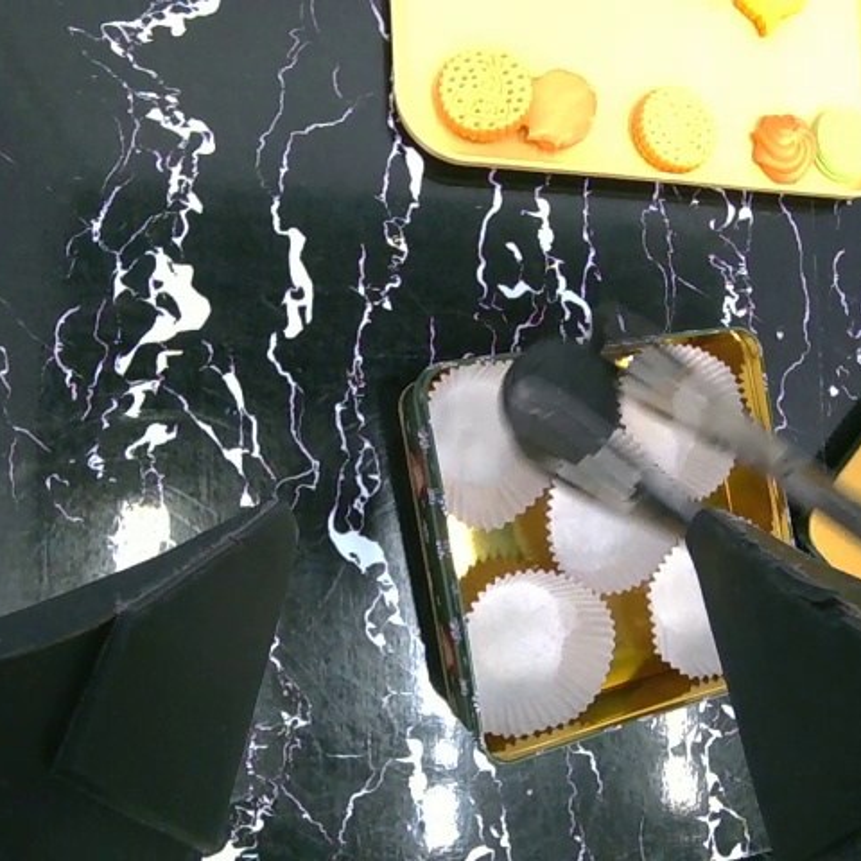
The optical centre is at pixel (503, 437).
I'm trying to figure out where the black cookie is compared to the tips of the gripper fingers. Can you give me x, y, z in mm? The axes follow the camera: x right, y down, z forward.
[24, -32, 125]
